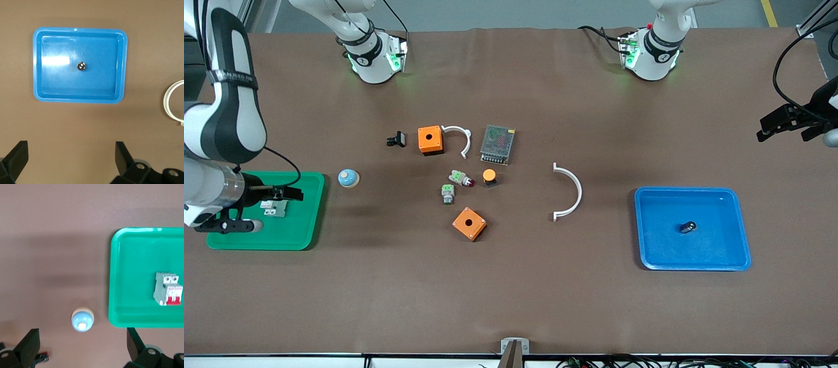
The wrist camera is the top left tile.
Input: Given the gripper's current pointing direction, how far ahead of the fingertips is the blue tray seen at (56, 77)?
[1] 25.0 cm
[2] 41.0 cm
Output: 2
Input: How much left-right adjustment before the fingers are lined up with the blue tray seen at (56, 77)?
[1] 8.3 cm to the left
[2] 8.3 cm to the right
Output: 1
